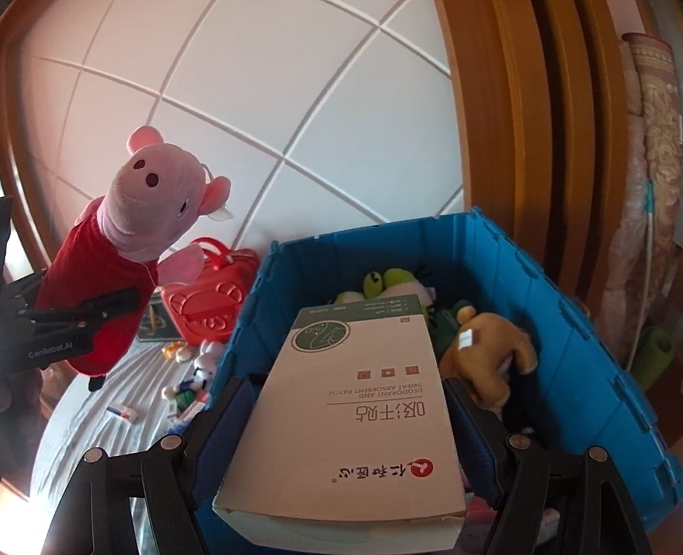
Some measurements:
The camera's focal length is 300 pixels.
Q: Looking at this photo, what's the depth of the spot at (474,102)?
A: about 50.6cm
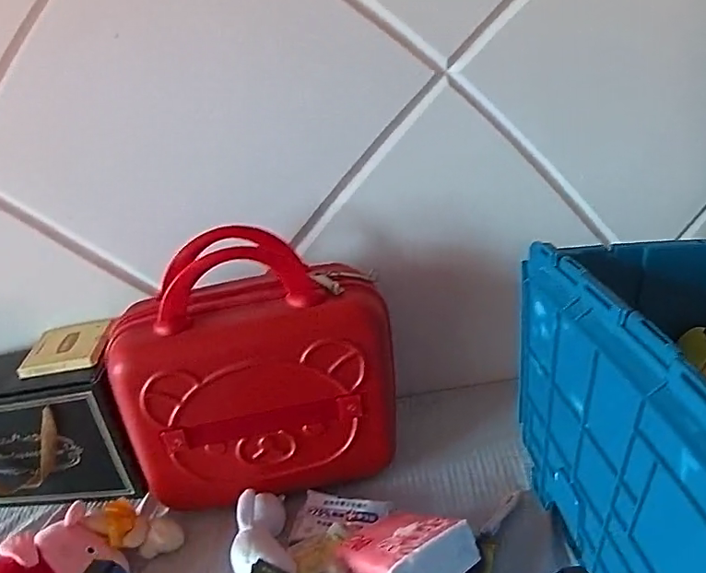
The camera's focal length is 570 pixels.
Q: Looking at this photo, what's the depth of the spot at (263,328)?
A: about 53.3cm
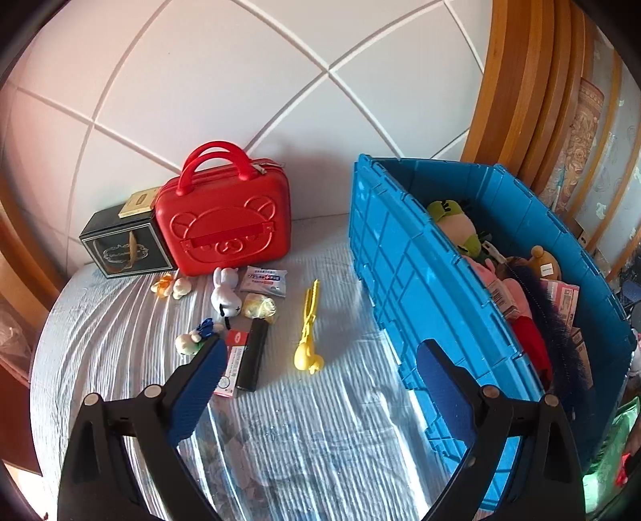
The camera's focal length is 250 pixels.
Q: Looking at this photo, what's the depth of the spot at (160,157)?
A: about 47.1cm
